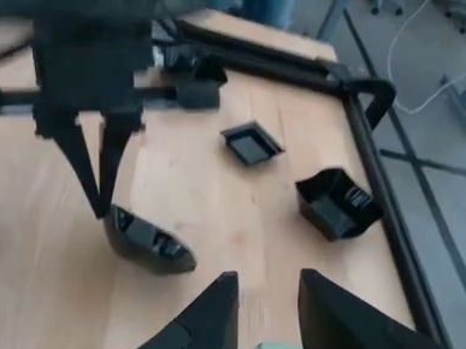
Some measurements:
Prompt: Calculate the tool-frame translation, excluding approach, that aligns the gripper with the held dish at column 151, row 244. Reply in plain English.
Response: To line the gripper up with the held dish at column 151, row 244 in its own frame, it should move 2.7 in to the left and 2.6 in down.

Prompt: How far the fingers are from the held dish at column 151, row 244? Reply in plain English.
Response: The held dish at column 151, row 244 is located 7.8 in from the end effector's fingertips.

